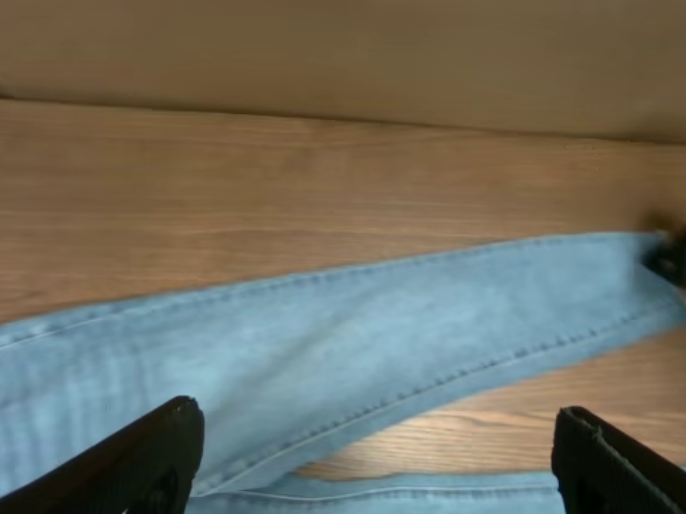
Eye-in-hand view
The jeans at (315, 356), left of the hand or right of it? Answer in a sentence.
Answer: Compared with the jaws, the jeans at (315, 356) is off to the left.
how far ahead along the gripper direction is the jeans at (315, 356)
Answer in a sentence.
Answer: In the gripper's forward direction, the gap from the tips to the jeans at (315, 356) measures 35.0 cm.
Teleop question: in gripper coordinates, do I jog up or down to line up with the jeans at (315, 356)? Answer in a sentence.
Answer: For pointing at the jeans at (315, 356), the required vertical shift in the end effector's frame is down.
